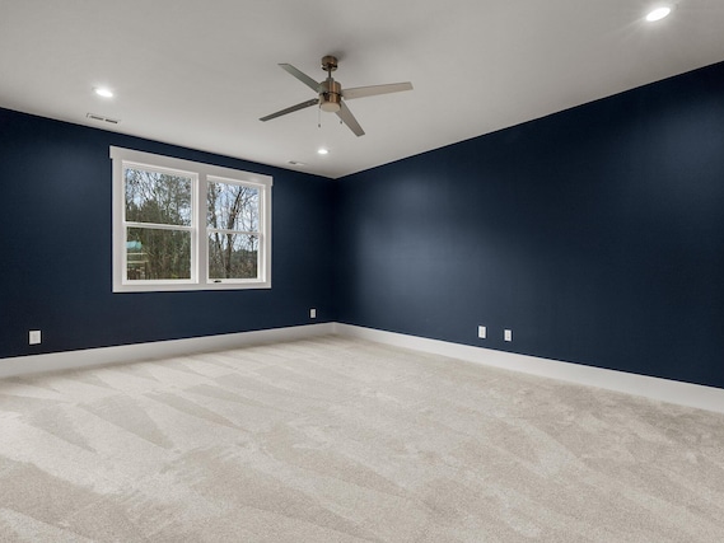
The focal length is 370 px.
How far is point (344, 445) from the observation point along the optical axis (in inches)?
88.2

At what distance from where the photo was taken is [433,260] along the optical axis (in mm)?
4918

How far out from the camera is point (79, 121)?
389 centimetres

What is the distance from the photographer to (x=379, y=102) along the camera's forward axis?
3.46 m

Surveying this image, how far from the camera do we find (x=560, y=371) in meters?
3.72

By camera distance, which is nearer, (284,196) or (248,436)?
(248,436)

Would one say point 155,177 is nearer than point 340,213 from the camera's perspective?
Yes

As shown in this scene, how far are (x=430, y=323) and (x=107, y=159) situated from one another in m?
4.37

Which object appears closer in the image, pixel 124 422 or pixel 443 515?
pixel 443 515

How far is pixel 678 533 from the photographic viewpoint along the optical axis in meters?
1.54

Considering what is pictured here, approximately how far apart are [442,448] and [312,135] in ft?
11.6

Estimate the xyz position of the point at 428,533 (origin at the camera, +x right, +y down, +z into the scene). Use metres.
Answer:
(0.27, 1.07, 1.51)

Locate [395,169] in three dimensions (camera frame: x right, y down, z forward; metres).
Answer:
(0.48, -1.50, 5.41)

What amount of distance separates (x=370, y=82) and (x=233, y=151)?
2.56 m

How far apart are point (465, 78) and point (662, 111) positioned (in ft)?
5.57

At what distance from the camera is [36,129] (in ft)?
12.3

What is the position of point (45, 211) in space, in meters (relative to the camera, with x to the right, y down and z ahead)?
(-3.32, -0.63, 3.78)

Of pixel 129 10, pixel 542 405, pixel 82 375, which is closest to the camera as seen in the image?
pixel 129 10

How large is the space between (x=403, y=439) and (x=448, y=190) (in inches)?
130

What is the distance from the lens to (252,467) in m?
1.98

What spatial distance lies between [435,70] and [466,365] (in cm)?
303

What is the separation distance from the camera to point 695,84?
2.99 m

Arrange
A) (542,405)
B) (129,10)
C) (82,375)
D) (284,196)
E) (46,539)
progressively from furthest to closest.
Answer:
(284,196), (82,375), (542,405), (129,10), (46,539)
